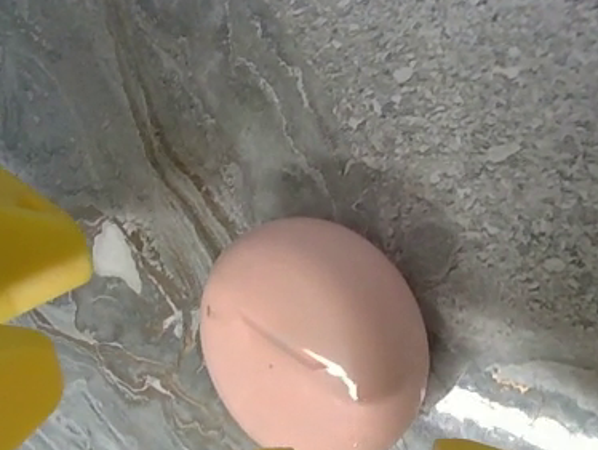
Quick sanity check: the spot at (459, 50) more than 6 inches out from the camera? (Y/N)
N
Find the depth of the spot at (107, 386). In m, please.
approx. 0.193 meters
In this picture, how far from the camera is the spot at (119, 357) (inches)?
approx. 7.3 inches
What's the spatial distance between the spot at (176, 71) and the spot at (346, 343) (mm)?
approx. 79 millimeters
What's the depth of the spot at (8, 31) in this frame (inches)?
approx. 7.4 inches
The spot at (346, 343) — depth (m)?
approx. 0.103 meters
